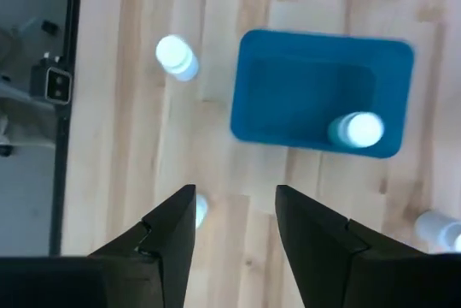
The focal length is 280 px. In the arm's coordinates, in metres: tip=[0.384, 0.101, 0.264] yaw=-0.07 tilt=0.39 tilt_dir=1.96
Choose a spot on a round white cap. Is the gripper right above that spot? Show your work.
Round white cap: pixel (365, 125)
Spot straight below the gripper: (259, 164)
Error right in the picture ≈ 0.113 m
Error up in the picture ≈ 0.047 m
Picture right, in the arm's axes = (cos(yaw), sin(yaw)) = (cos(-0.07), sin(-0.07)) = (0.998, -0.070)
Picture up, in the arm's axes = (-sin(yaw), cos(yaw)) = (0.070, 0.998)
Move = error right × picture right + error up × picture up = 0.113 × (0.998, -0.070) + 0.047 × (0.070, 0.998) = (0.116, 0.039) m
Goal = tip + move = (0.384, 0.101) + (0.116, 0.039) = (0.500, 0.140) m
Length of the move = √(0.116² + 0.039²) = 0.122 m
Lined up (within 0.02 m)? 0.122 ≥ 0.02, so no
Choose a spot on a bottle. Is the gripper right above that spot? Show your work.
Bottle: pixel (176, 56)
Spot straight below the gripper: (259, 164)
Error right in the picture ≈ -0.093 m
Error up in the picture ≈ 0.127 m
Picture right, in the arm's axes = (cos(yaw), sin(yaw)) = (cos(-0.07), sin(-0.07)) = (0.998, -0.070)
Picture up, in the arm's axes = (-sin(yaw), cos(yaw)) = (0.070, 0.998)
Move = error right × picture right + error up × picture up = -0.093 × (0.998, -0.070) + 0.127 × (0.070, 0.998) = (-0.084, 0.133) m
Goal = tip + move = (0.384, 0.101) + (-0.084, 0.133) = (0.300, 0.234) m
Length of the move = √((-0.084)² + 0.133²) = 0.157 m
Lined up (within 0.02 m)? 0.157 ≥ 0.02, so no
